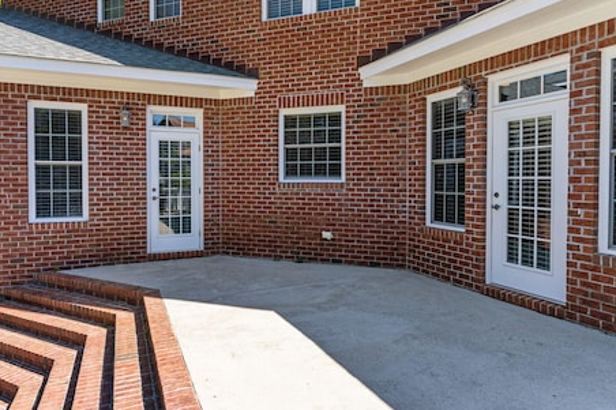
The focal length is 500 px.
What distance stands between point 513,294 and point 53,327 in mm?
4750

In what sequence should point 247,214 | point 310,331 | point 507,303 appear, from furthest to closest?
point 247,214 > point 507,303 > point 310,331

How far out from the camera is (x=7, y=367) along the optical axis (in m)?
4.90

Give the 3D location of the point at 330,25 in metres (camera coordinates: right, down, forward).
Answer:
(0.33, -2.67, 7.33)

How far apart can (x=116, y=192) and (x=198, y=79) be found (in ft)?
6.86

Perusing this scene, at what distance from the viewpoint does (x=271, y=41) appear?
774 centimetres

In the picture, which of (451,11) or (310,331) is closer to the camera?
(310,331)

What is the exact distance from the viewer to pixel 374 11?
703 cm

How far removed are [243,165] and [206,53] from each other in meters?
2.03

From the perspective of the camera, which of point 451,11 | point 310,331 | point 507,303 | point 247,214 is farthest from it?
point 247,214

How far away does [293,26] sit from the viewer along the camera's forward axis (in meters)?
7.59

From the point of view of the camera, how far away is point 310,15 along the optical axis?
7454 mm

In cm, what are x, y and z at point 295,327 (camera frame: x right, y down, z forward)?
(-11, 107, 442)

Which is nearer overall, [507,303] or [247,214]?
[507,303]

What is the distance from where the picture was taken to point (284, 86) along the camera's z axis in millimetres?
7684

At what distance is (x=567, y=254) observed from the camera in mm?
4638

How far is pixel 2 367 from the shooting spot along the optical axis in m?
4.91

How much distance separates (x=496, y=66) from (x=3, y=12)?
8.90m

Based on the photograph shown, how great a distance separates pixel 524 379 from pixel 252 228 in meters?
5.27

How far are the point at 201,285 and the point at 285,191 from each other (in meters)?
2.31

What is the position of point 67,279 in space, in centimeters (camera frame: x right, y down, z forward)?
(-307, 95, 637)

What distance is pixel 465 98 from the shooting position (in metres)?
5.71
